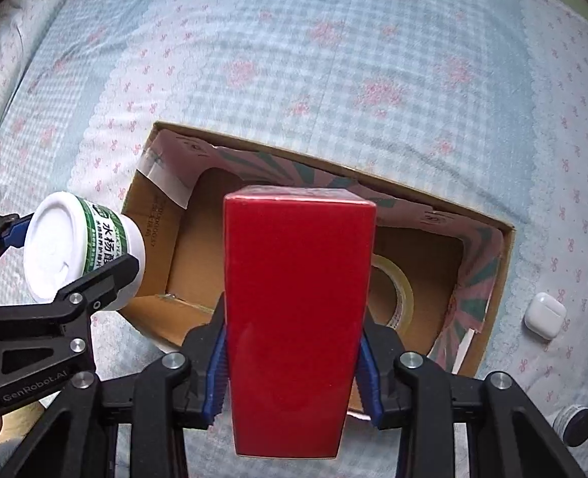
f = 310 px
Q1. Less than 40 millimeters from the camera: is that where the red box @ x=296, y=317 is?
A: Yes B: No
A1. B

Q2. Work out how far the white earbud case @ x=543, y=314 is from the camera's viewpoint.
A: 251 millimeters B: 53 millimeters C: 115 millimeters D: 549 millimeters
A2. A

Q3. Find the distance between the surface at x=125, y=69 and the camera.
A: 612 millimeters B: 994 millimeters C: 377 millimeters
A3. C

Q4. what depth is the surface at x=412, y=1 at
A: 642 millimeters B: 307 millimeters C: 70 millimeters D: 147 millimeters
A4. B

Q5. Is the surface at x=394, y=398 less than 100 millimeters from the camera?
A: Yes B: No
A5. A

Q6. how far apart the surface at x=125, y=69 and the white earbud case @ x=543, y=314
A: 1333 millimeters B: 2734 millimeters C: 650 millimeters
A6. C

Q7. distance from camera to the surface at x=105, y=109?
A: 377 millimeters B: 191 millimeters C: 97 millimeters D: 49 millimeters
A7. A

